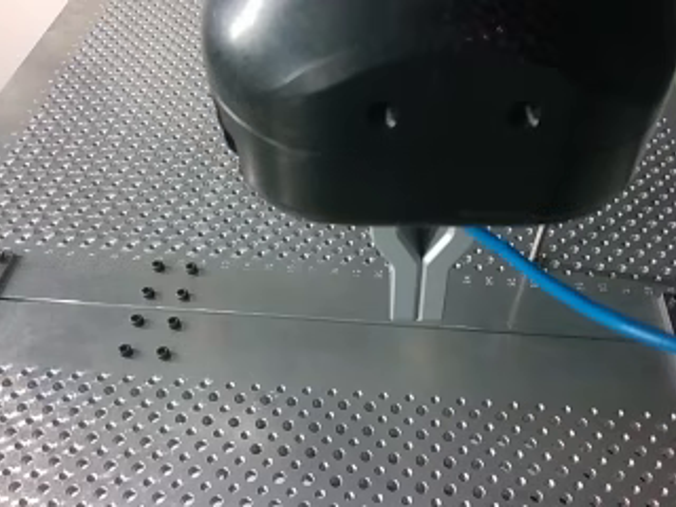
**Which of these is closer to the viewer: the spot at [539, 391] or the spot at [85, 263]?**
the spot at [539, 391]

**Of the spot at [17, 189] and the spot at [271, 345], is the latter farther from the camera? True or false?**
false

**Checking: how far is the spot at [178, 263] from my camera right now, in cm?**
around 58.8 cm

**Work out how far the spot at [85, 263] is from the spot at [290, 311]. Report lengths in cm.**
around 19.4 cm

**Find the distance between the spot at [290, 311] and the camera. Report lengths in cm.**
around 54.9 cm

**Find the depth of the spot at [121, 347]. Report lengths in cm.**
around 52.4 cm

